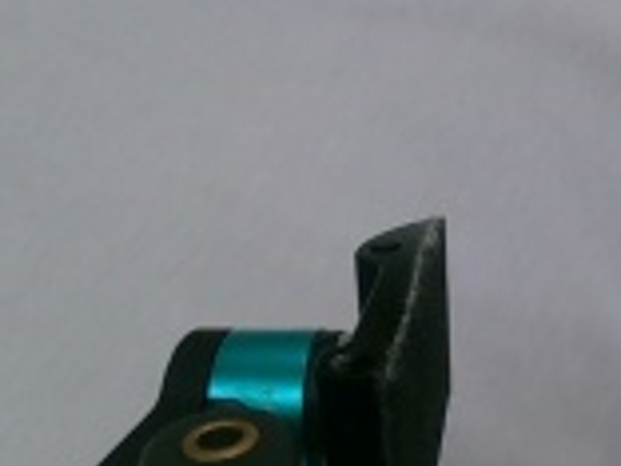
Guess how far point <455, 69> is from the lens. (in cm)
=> 25.4 cm
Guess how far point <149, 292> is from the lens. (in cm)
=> 23.5 cm
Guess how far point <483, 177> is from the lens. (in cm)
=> 22.5 cm
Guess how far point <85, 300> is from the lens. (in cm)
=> 24.0 cm
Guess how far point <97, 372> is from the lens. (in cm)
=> 22.4 cm
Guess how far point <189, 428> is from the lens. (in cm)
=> 7.6 cm
